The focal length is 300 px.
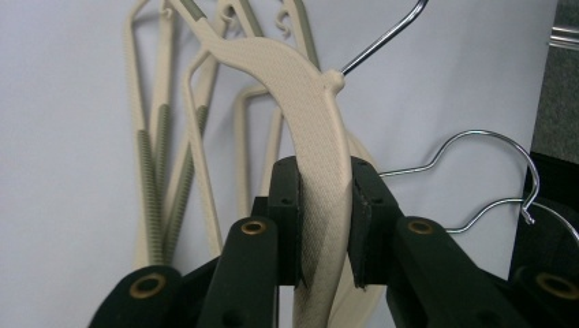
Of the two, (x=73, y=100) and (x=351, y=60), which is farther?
(x=73, y=100)

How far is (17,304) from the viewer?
165mm

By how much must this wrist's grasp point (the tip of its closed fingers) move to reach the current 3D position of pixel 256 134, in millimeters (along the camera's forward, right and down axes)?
(72, -31, -26)

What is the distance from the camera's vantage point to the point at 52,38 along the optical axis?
262 mm

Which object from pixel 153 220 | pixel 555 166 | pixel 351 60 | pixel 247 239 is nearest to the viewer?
pixel 247 239

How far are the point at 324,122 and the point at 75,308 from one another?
17.1 centimetres

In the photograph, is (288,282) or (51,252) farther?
(51,252)

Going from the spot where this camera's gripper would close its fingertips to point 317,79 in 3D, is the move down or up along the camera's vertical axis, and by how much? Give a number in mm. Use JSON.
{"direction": "up", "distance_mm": 32}

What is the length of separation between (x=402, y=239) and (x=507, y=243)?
0.354 feet

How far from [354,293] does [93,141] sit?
196mm

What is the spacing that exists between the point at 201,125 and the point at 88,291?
114 millimetres

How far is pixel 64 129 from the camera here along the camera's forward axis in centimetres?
21.4

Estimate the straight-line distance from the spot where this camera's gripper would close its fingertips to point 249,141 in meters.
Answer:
0.08

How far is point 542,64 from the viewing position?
17.3 centimetres

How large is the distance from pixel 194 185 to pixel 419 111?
0.462 ft

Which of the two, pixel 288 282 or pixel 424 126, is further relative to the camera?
pixel 424 126

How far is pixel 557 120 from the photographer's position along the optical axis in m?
0.68

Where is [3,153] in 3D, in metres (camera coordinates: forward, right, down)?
(0.214, -0.209, -0.008)

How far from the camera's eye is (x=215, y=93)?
0.672 feet

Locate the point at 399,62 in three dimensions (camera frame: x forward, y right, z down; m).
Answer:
(0.191, 0.071, -0.066)

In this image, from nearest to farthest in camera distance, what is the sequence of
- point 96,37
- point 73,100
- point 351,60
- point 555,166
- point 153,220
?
point 153,220 → point 351,60 → point 73,100 → point 96,37 → point 555,166

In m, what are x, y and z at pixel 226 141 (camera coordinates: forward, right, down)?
(0.187, -0.040, -0.014)

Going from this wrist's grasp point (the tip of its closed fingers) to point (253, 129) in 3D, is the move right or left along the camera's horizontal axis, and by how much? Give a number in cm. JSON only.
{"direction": "left", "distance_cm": 3.3}

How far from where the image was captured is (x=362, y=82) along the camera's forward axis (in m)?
0.19

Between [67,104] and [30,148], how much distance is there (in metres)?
0.04

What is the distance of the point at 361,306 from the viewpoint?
0.14 metres

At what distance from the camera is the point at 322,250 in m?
0.09
